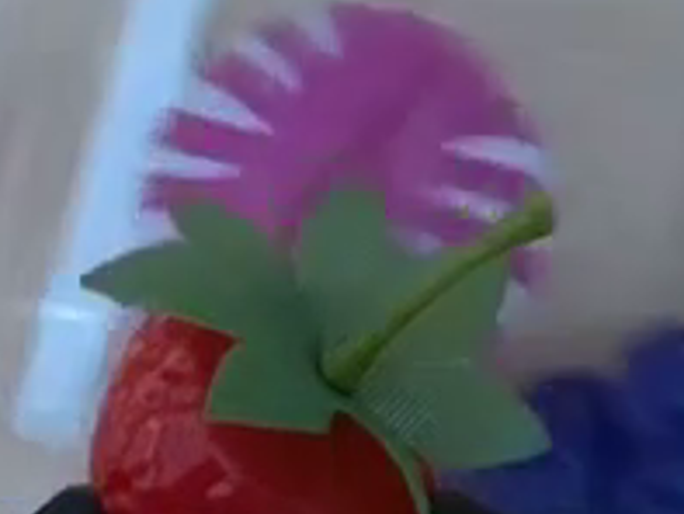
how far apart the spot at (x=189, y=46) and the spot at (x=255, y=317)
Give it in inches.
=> approximately 3.7 inches
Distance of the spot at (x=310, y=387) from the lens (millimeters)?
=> approximately 97 millimeters
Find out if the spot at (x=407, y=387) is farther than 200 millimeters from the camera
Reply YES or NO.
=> NO
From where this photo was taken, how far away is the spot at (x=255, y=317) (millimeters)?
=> approximately 100 millimeters
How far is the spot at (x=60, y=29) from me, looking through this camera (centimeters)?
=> approximately 18.2 centimeters
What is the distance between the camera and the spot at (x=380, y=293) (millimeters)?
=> approximately 102 millimeters
